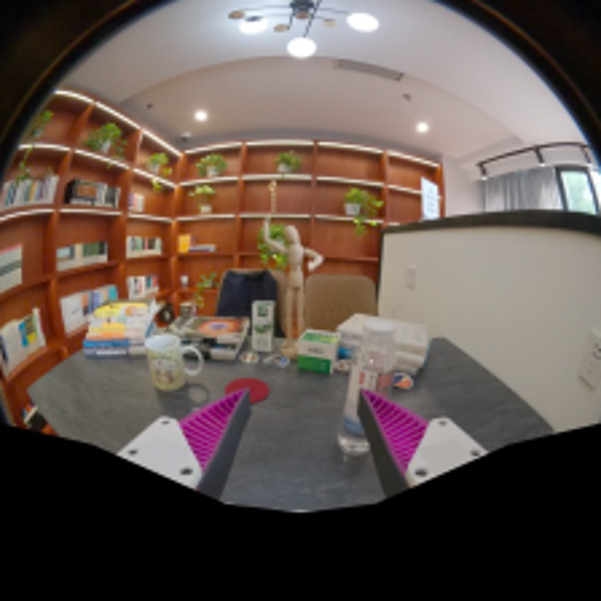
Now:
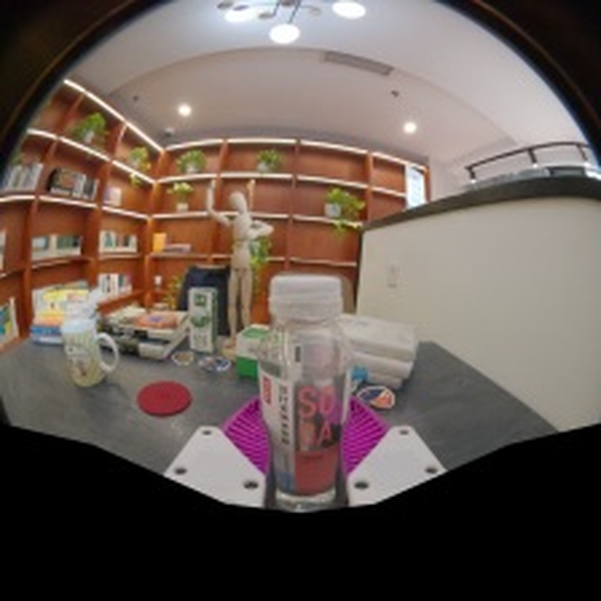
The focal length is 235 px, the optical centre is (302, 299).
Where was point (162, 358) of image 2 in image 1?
[232, 359]
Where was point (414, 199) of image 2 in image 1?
[429, 210]
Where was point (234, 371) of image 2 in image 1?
[295, 366]
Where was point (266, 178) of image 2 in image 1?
[287, 179]
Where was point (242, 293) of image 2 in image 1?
[297, 305]
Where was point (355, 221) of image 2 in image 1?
[374, 218]
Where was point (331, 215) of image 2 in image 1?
[350, 214]
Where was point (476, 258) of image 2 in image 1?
[478, 271]
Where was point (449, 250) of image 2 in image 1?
[458, 262]
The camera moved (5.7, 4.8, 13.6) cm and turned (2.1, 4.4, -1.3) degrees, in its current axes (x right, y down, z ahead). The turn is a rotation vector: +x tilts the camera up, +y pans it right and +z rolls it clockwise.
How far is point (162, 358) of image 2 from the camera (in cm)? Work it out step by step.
Match in image 1: (232, 359)
Lens distortion: too large to triangulate
Depth: about 38.7 cm
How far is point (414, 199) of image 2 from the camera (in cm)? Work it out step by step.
Match in image 1: (429, 210)
Lens distortion: too large to triangulate
Depth: about 81.9 cm
